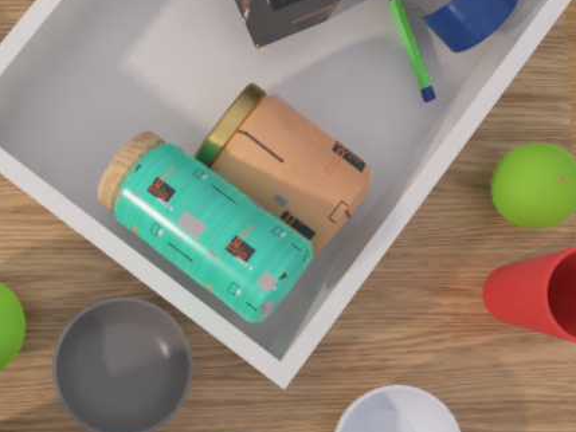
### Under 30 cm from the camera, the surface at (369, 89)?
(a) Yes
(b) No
b

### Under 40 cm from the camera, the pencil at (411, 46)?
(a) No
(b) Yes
a

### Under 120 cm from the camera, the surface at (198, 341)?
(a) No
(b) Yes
b

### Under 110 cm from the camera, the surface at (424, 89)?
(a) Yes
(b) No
a

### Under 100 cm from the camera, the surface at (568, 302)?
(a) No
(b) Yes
b

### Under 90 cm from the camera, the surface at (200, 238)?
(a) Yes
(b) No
a

